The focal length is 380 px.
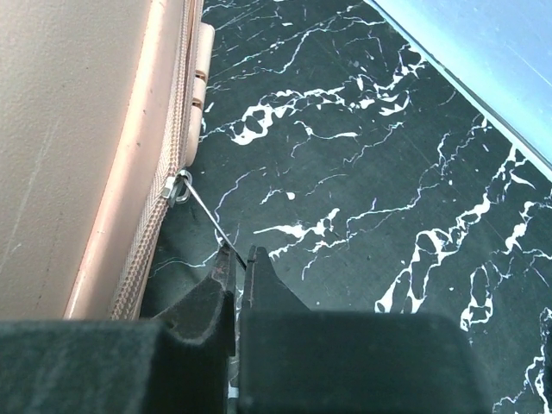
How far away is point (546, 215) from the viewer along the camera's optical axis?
30.8 cm

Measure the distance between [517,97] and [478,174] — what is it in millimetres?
92

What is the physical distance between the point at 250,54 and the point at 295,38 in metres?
0.046

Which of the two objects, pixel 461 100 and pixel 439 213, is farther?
pixel 461 100

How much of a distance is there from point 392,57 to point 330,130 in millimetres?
106

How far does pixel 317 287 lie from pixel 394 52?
9.05 inches

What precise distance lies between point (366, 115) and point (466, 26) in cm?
13.3

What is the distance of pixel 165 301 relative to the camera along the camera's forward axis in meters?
0.225

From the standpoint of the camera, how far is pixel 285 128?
28.7cm

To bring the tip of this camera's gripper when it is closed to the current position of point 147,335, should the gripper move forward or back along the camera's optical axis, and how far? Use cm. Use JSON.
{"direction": "back", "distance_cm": 11.4}

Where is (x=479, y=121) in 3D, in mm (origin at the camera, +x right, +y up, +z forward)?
(178, 75, 332)

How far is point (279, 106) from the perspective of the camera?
0.294 meters

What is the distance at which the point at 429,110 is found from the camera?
324 millimetres

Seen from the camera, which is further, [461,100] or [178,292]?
[461,100]

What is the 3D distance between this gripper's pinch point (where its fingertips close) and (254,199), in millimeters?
115

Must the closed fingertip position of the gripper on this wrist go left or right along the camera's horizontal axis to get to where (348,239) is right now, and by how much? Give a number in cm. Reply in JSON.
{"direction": "right", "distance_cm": 6.3}

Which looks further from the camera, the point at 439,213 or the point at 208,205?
the point at 439,213

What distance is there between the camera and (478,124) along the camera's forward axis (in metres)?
0.330

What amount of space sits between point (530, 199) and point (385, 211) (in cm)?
13.2

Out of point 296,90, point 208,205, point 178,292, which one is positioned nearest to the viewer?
point 178,292

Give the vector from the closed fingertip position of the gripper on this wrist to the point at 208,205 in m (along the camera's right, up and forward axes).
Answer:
(-0.034, 0.020, 0.104)

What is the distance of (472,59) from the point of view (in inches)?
13.66

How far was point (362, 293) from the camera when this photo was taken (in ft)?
0.827

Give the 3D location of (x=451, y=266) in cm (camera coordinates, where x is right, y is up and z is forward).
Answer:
(12.7, -4.3, 27.3)

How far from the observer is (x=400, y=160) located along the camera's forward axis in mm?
298

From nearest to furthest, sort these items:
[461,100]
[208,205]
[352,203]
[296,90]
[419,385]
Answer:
[419,385], [208,205], [352,203], [296,90], [461,100]

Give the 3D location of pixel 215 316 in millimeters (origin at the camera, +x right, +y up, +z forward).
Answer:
(-13, -23, 77)
